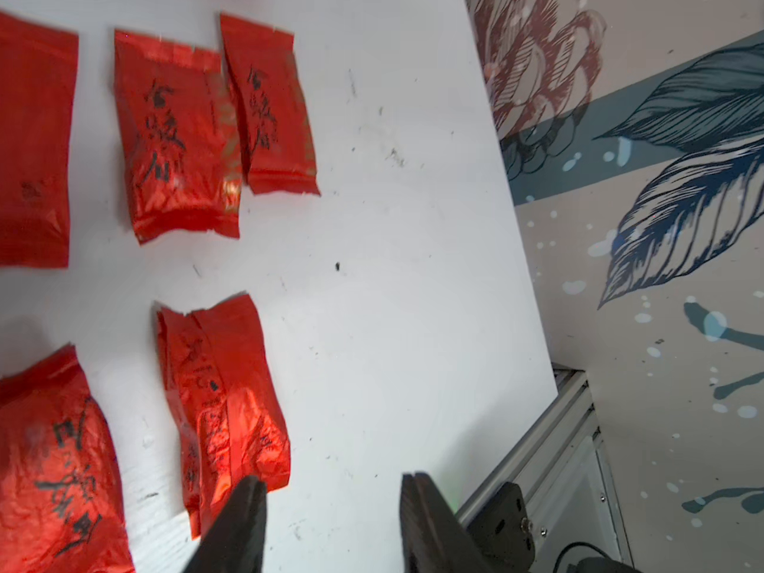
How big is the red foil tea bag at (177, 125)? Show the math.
Physical size ≈ 9.7 cm
Edges: (171, 42), (185, 229)
Size in the image = √((185 − 171)² + (229 − 42)²) = 188 px
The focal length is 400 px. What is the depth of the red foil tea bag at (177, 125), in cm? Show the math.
Depth = focal length × physical size / size in the image = 400 × 9.7 / 188 = 20.6 cm
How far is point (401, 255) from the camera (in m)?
0.329
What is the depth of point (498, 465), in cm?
37.7
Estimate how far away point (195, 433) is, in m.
0.183
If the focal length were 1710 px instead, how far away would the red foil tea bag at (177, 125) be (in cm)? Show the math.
Depth = focal length × physical size / size in the image = 1710 × 9.7 / 188 = 88.2 cm
